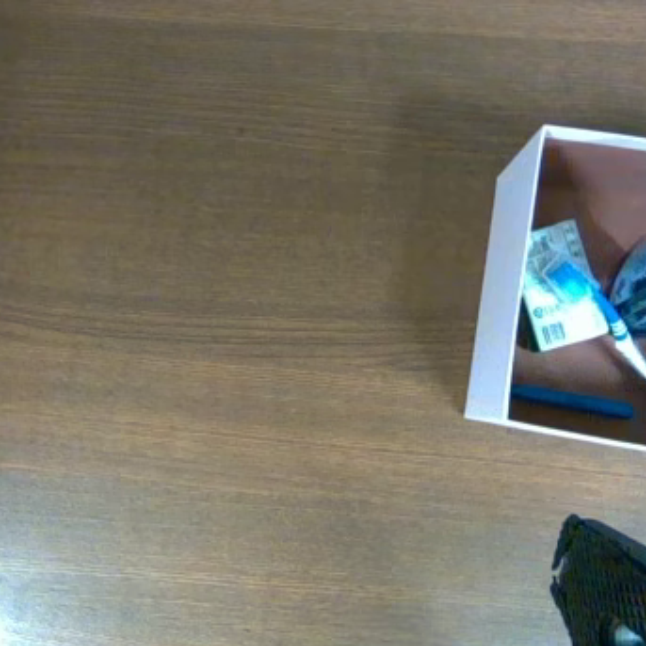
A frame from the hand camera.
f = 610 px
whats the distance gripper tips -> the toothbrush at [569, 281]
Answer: About 391 millimeters straight-line.
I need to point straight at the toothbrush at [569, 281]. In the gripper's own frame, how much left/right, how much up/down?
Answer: Move 204 millimeters right and 76 millimeters down.
